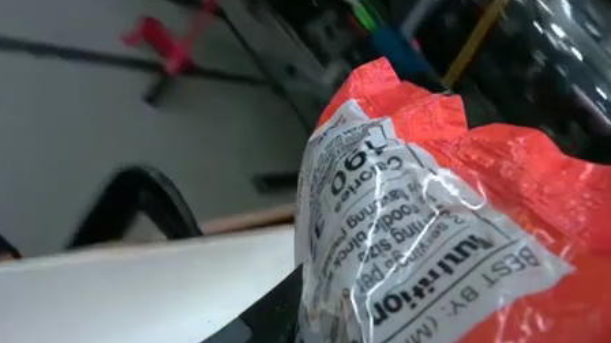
The distance between the lens and the spot at pixel (120, 108) is 5.5 ft.
The z-distance from the camera to the spot at pixel (610, 19) is 8.5 ft.
The spot at pixel (319, 106) appears at a camera distance of 9.4 ft.
The z-distance from the camera to the spot at pixel (229, 36) is 9.1 ft.
Measured from the camera, the spot at pixel (190, 172) is 5.6 ft away.
A string stretched from the spot at pixel (311, 300) to the spot at pixel (120, 108) would measure 5.8 ft.
Between the spot at pixel (130, 100) and the spot at pixel (311, 300), the greater distance from the camera belongs to the spot at pixel (130, 100).
The segment joining the spot at pixel (130, 100) and the spot at pixel (190, 172) has a length of 1.2 ft.
